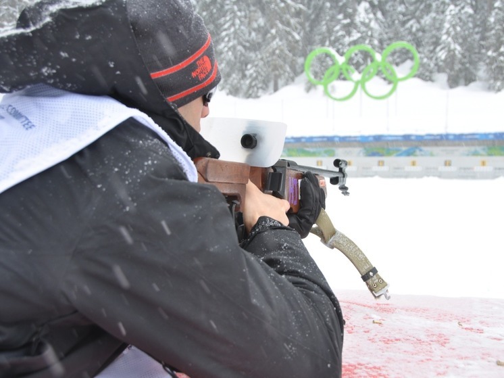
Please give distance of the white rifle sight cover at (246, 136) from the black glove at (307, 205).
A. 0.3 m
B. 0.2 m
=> A.
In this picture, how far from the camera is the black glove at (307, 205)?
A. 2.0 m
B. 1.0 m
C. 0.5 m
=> A.
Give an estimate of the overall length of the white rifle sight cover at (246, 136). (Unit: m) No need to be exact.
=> 0.2 m.
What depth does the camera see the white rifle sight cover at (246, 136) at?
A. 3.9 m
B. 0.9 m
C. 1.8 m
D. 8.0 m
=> C.
